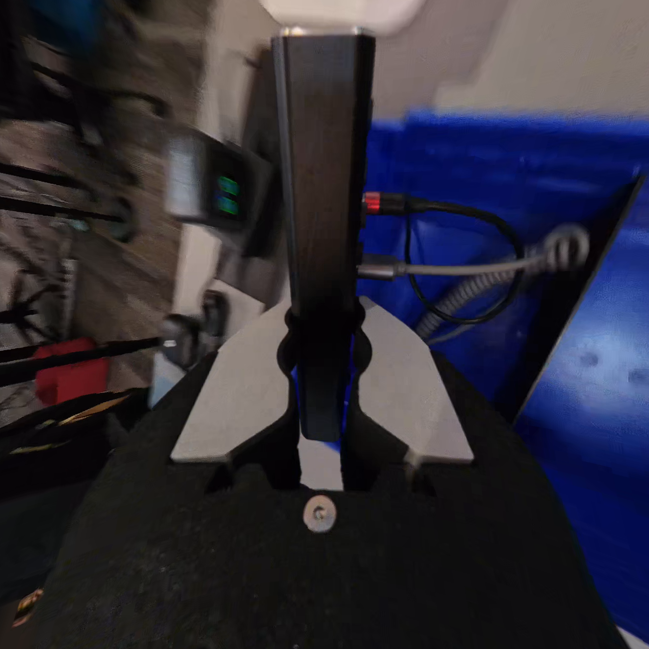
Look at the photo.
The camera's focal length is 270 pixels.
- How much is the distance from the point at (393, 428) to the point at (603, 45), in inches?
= 11.2
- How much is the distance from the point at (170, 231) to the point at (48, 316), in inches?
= 62.3
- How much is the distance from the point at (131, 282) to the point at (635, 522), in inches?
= 78.6
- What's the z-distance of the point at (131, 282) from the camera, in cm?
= 160.6
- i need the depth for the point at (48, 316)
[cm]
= 210.1
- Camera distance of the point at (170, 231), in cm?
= 138.3
